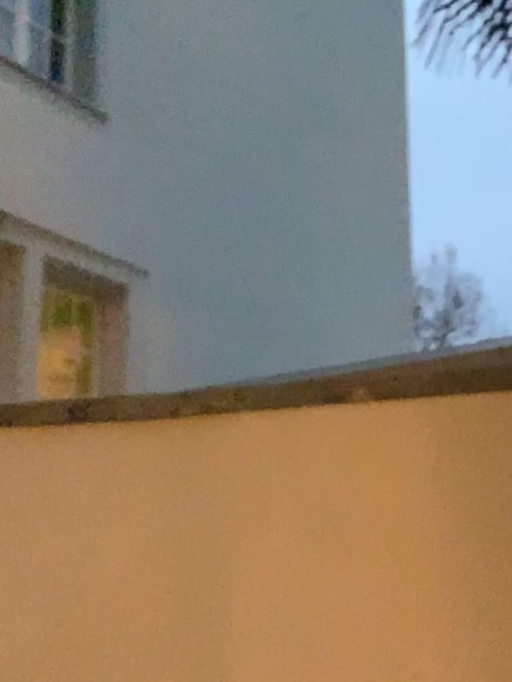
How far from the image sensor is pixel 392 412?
14.0 feet

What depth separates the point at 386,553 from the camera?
13.7 feet

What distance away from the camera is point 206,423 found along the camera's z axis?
4509mm

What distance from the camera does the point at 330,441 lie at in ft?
14.2

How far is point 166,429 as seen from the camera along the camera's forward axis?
4560 millimetres

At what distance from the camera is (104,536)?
15.0ft

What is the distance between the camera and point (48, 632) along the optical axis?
4.51 m
